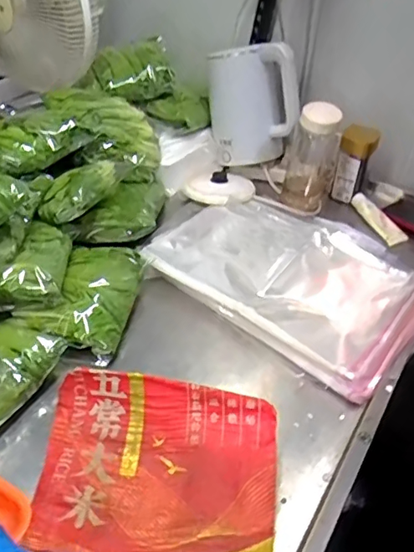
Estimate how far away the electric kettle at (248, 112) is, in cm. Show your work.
Edges: (253, 44), (253, 165)
Real size ≈ 26.6 cm
Size in the image = 165 − 44 = 121 px
Focal length ≈ 540 px
Depth = focal length × real size ÷ size in the image = 540 × 26.6 ÷ 121 = 118.7 cm
